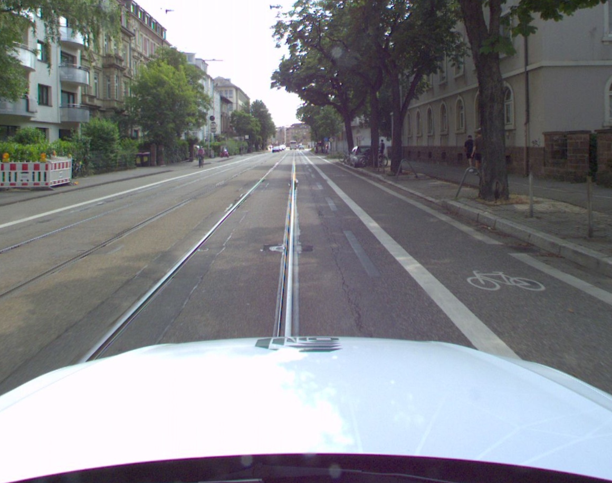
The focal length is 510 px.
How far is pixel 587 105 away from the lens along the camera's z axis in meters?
17.9

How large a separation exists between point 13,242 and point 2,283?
312 cm

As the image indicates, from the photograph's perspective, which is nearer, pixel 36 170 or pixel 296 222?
pixel 296 222

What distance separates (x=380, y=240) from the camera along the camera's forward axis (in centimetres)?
835

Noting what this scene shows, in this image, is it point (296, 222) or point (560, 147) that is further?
point (560, 147)

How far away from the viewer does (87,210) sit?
12.8 m

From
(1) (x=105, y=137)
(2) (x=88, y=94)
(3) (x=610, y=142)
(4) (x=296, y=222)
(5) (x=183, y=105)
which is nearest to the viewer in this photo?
(4) (x=296, y=222)

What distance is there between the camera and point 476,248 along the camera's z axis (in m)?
7.95

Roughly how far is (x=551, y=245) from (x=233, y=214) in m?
6.50

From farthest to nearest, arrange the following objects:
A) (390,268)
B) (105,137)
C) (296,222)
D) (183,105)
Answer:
(183,105), (105,137), (296,222), (390,268)

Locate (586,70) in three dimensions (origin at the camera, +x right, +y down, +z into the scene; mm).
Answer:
(9966, -5977, 17638)

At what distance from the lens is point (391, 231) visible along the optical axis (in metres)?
9.27

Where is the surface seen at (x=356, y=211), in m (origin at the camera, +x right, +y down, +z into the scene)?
(1.15, -0.71, 11.79)

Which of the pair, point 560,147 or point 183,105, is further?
point 183,105

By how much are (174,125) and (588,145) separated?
3753cm

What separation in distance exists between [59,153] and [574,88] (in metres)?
22.2

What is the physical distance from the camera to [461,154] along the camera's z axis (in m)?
27.6

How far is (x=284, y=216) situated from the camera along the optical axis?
11.0 meters

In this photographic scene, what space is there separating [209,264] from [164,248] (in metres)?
1.34

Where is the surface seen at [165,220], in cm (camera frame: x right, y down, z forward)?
(-297, -46, 1087)

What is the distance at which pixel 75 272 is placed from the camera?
648cm

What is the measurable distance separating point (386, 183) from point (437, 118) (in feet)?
43.6

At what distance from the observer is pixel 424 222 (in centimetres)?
1036
